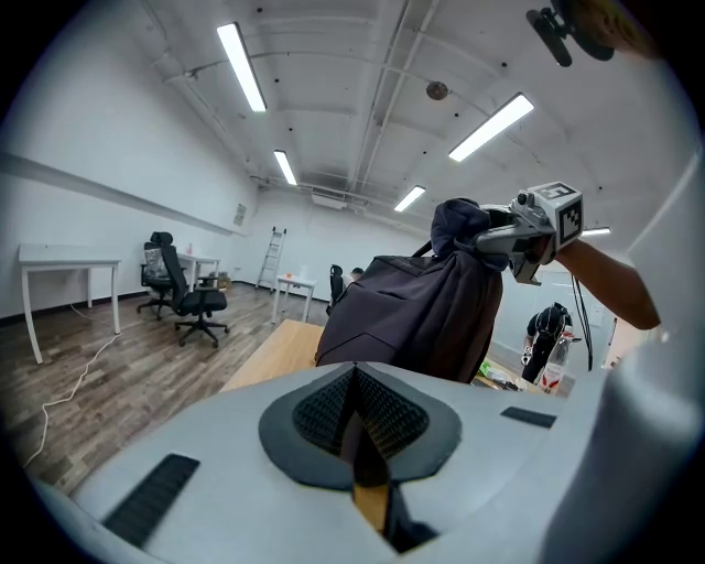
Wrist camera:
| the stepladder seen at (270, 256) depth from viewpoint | 4565 millimetres |
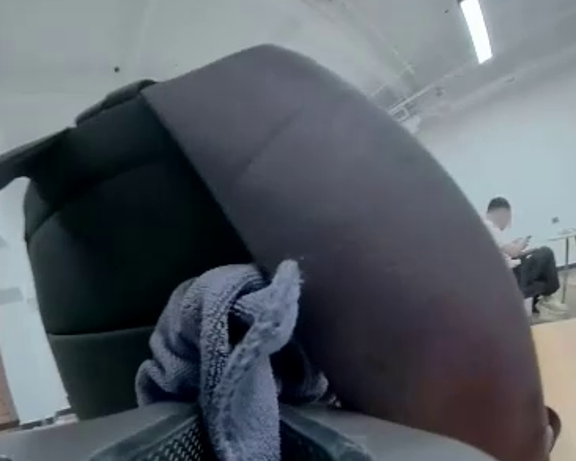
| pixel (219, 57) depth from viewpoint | 2415 millimetres |
